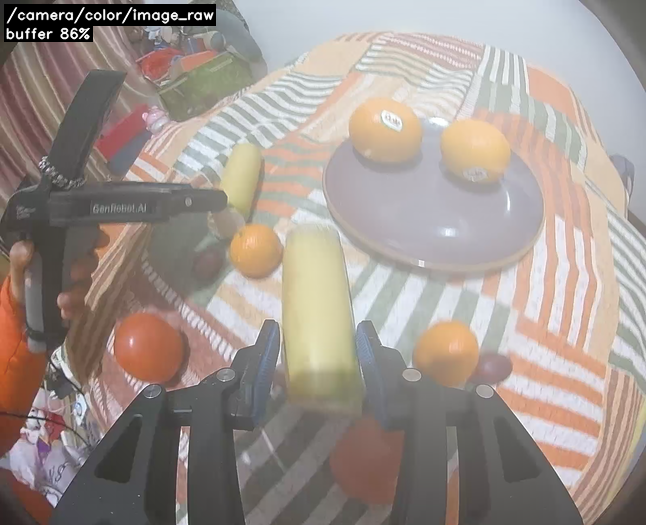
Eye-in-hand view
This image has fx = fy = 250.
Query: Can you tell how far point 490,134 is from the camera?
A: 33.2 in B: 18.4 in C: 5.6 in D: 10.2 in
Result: C: 5.6 in
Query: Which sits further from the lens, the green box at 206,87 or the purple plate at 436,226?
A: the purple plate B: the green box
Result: B: the green box
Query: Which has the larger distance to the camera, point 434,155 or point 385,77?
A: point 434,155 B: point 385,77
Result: B: point 385,77
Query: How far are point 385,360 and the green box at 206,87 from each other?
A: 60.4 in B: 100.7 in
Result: A: 60.4 in
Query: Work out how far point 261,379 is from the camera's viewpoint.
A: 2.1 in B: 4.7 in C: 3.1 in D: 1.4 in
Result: C: 3.1 in
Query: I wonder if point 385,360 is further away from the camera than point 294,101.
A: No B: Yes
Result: A: No
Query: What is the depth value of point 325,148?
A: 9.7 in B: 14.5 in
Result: A: 9.7 in
